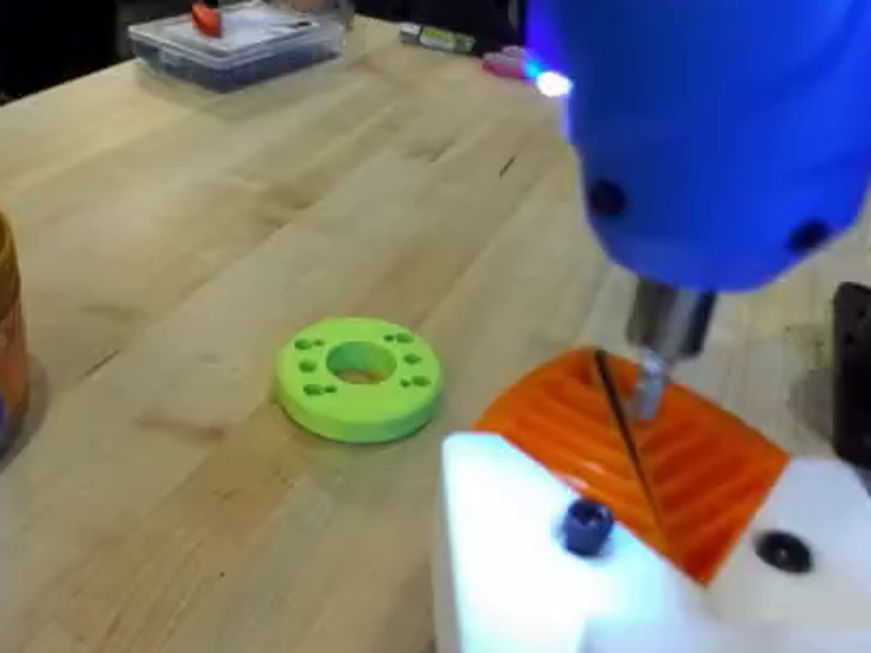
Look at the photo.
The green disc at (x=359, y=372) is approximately 0.085 meters in width.
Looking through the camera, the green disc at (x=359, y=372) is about 0.435 meters away.
